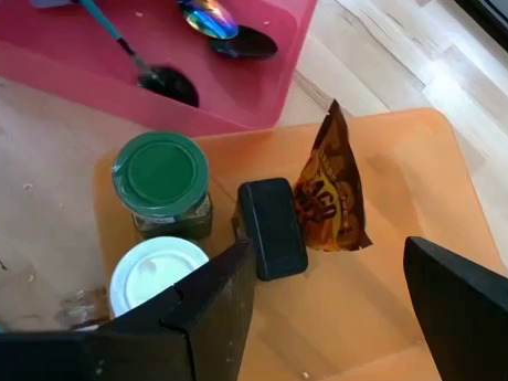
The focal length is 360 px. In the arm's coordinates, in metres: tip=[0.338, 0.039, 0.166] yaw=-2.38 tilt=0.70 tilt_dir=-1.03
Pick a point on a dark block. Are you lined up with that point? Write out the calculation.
Dark block: pixel (273, 228)
Going straight down, the gripper lands at: (279, 294)
Gap right in the image ≈ -0.013 m
Gap up in the image ≈ 0.032 m
Image right, in the arm's axes = (cos(yaw), sin(yaw)) = (cos(-2.38), sin(-2.38)) = (-0.724, -0.690)
Image up, in the arm's axes = (-sin(yaw), cos(yaw)) = (0.690, -0.724)
Move = gap right × image right + gap up × image up = -0.013 × (-0.724, -0.690) + 0.032 × (0.690, -0.724) = (0.031, -0.014) m
New position = tip + move = (0.338, 0.039) + (0.031, -0.014) = (0.369, 0.025) m
Length of the move = √(0.031² + (-0.014)²) = 0.034 m
Lined up (within 0.02 m)? 0.034 ≥ 0.02, so no
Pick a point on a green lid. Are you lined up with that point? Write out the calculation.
Green lid: pixel (161, 177)
Going straight down, the gripper lands at: (279, 294)
Gap right in the image ≈ -0.070 m
Gap up in the image ≈ 0.048 m
Image right, in the arm's axes = (cos(yaw), sin(yaw)) = (cos(-2.38), sin(-2.38)) = (-0.724, -0.690)
Image up, in the arm's axes = (-sin(yaw), cos(yaw)) = (0.690, -0.724)
Move = gap right × image right + gap up × image up = -0.070 × (-0.724, -0.690) + 0.048 × (0.690, -0.724) = (0.084, 0.014) m
New position = tip + move = (0.338, 0.039) + (0.084, 0.014) = (0.422, 0.053) m
Length of the move = √(0.084² + 0.014²) = 0.085 m
Lined up (within 0.02 m)? 0.085 ≥ 0.02, so no
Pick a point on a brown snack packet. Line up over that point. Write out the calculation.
Brown snack packet: pixel (328, 193)
Going straight down, the gripper lands at: (279, 294)
Gap right in the image ≈ 0.019 m
Gap up in the image ≈ 0.055 m
Image right, in the arm's axes = (cos(yaw), sin(yaw)) = (cos(-2.38), sin(-2.38)) = (-0.724, -0.690)
Image up, in the arm's axes = (-sin(yaw), cos(yaw)) = (0.690, -0.724)
Move = gap right × image right + gap up × image up = 0.019 × (-0.724, -0.690) + 0.055 × (0.690, -0.724) = (0.024, -0.053) m
New position = tip + move = (0.338, 0.039) + (0.024, -0.053) = (0.362, -0.014) m
Length of the move = √(0.024² + (-0.053)²) = 0.058 m
Lined up already (within 0.02 m)? 0.058 ≥ 0.02, so no
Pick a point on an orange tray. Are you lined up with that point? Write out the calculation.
Orange tray: pixel (438, 220)
Going straight down, the gripper lands at: (279, 294)
Gap right in the image ≈ 0.141 m
Gap up in the image ≈ 0.066 m
Image right, in the arm's axes = (cos(yaw), sin(yaw)) = (cos(-2.38), sin(-2.38)) = (-0.724, -0.690)
Image up, in the arm's axes = (-sin(yaw), cos(yaw)) = (0.690, -0.724)
Move = gap right × image right + gap up × image up = 0.141 × (-0.724, -0.690) + 0.066 × (0.690, -0.724) = (-0.057, -0.145) m
New position = tip + move = (0.338, 0.039) + (-0.057, -0.145) = (0.281, -0.106) m
Length of the move = √((-0.057)² + (-0.145)²) = 0.156 m
Lined up (within 0.02 m)? 0.156 ≥ 0.02, so no
